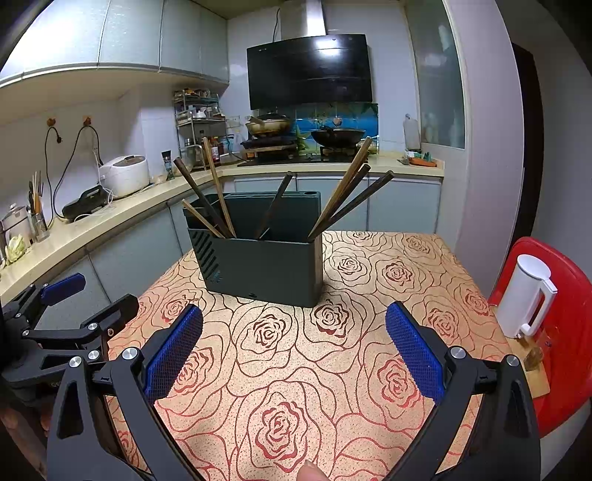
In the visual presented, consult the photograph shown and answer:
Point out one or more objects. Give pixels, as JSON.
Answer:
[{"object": "red stool", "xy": [562, 333]}, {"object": "white kettle", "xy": [525, 296]}]

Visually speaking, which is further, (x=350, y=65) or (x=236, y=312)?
(x=350, y=65)

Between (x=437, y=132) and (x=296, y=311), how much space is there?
120.9cm

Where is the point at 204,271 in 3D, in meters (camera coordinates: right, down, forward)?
(-0.156, 0.049, 0.376)

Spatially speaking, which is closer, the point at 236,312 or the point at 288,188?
the point at 236,312

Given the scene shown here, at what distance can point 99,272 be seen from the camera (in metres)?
0.541

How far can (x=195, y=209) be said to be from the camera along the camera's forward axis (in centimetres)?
31.8

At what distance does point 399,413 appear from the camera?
0.559 ft

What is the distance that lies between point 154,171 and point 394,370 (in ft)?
4.701

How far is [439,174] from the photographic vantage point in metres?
0.908

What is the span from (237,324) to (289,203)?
0.194 meters

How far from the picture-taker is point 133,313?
0.129 meters

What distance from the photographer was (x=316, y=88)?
1.243 metres

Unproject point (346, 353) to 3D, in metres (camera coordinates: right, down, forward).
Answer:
(0.065, 0.140, 0.259)

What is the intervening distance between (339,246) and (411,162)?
2.740ft

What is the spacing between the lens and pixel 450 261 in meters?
0.411

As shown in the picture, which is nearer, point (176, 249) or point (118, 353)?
point (118, 353)

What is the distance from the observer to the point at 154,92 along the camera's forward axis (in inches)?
38.52
